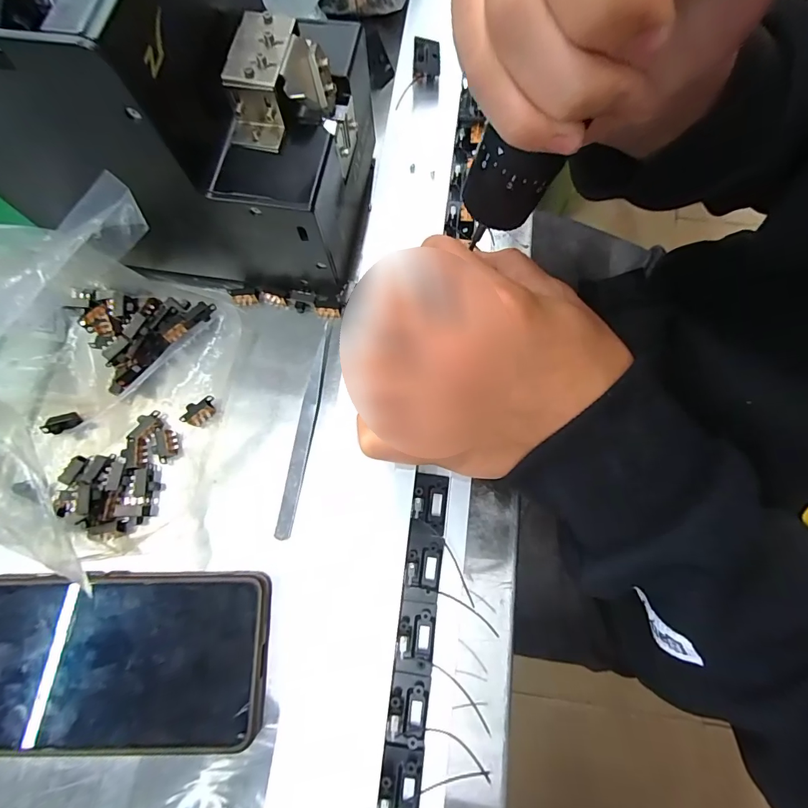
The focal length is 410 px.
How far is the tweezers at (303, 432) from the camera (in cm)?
24.4
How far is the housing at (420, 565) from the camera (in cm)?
19.4
